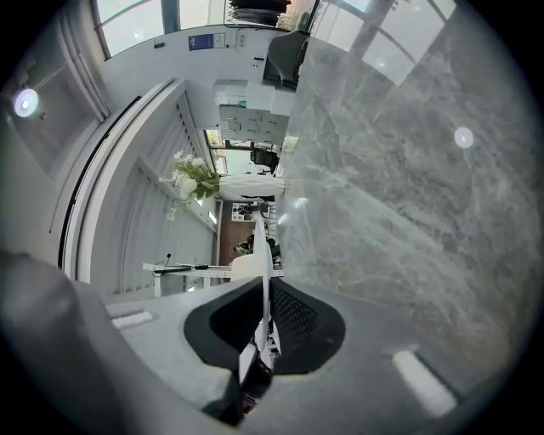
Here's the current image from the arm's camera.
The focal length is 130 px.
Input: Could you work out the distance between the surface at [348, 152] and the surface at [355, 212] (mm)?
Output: 78
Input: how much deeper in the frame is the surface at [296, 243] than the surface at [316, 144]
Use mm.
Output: 96
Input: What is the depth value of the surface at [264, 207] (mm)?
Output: 4160
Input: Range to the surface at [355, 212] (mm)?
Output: 134
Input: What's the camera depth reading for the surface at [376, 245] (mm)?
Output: 103
